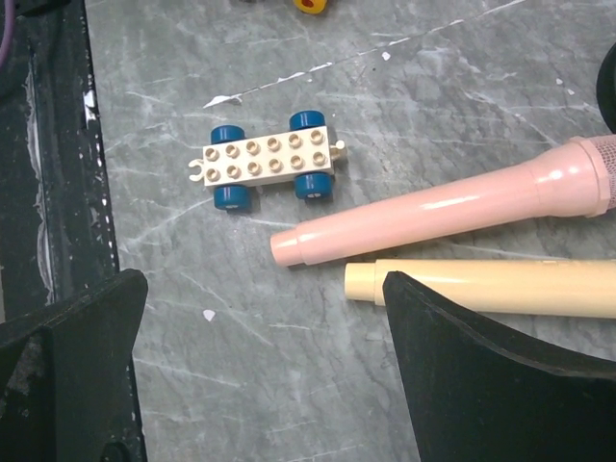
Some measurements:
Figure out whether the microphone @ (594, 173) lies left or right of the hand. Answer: right
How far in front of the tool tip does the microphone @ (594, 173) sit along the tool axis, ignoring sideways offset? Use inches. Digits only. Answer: 3.7
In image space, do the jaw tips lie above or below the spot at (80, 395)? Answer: above
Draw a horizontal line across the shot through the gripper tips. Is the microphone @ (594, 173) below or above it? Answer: above
